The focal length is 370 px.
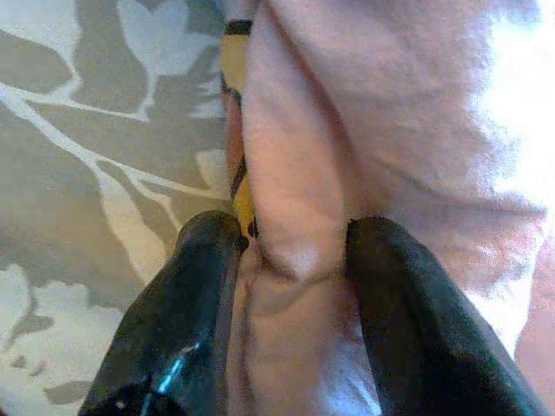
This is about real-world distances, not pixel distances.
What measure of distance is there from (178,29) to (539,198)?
10.6 cm

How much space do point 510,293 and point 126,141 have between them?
11.7cm

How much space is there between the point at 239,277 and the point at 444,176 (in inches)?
2.17

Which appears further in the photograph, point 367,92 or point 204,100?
point 204,100

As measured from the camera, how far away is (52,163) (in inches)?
4.30

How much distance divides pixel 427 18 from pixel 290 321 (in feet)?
0.232

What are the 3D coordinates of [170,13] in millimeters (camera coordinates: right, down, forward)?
(-31, -56, 103)

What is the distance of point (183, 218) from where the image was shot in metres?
0.113

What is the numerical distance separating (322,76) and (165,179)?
0.193 ft

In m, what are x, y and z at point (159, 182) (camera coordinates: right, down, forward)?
(-0.036, -0.008, 0.111)

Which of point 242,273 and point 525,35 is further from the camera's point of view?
point 242,273

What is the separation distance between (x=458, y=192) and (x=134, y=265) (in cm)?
9.5

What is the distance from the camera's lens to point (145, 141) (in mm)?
109

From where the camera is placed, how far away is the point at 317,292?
3.59 inches

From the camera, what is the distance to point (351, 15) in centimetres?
6.8

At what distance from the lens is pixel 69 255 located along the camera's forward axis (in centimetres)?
11.2

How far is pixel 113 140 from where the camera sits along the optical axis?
109mm

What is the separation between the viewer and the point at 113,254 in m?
0.113

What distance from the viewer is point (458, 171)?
0.080m

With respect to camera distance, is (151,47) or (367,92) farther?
(151,47)

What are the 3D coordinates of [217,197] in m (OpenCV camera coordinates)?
(-0.018, -0.003, 0.112)
